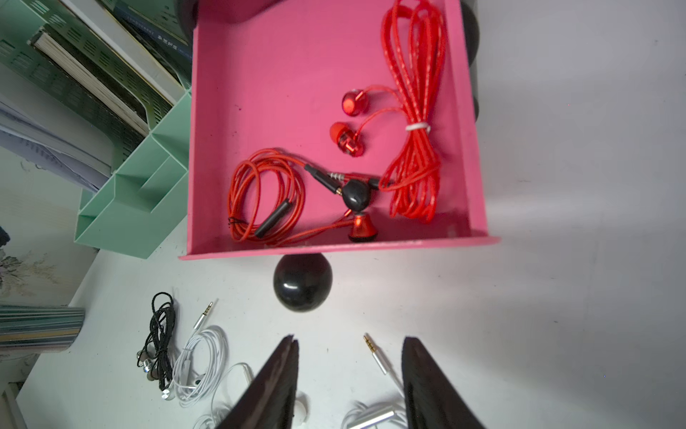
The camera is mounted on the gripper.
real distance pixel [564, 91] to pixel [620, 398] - 20.7 cm
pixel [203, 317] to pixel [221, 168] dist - 19.4 cm
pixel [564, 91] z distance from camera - 20.4 cm
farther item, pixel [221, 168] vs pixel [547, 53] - pixel [547, 53]
